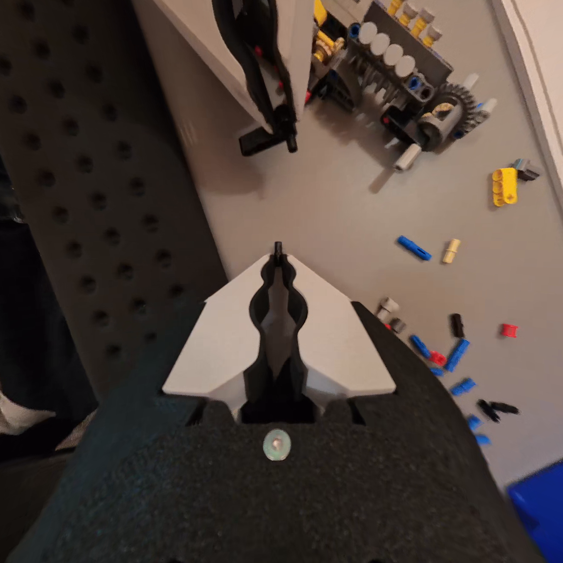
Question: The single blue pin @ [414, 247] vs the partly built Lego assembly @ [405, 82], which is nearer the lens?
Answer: The partly built Lego assembly is in front.

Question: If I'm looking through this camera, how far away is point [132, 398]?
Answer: Somewhere near 62 mm.

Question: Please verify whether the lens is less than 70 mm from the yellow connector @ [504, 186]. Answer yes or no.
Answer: No

